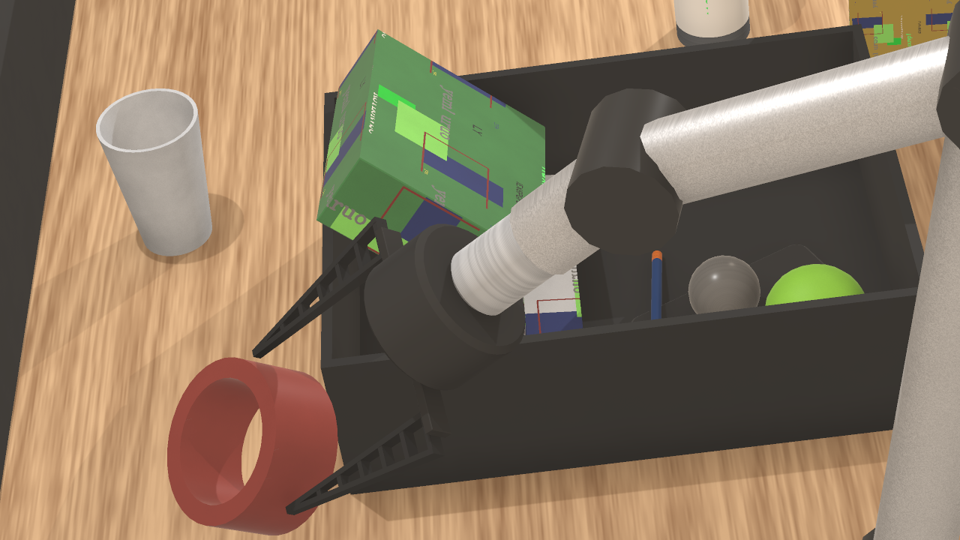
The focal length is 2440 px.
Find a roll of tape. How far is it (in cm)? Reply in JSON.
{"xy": [220, 438], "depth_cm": 149.0}
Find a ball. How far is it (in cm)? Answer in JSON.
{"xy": [723, 286], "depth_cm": 169.5}
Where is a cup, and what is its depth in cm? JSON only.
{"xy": [160, 167], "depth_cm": 181.8}
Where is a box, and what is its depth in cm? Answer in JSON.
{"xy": [423, 148], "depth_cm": 166.1}
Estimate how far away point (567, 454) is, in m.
1.651
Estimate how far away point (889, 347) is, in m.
1.598
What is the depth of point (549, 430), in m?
1.635
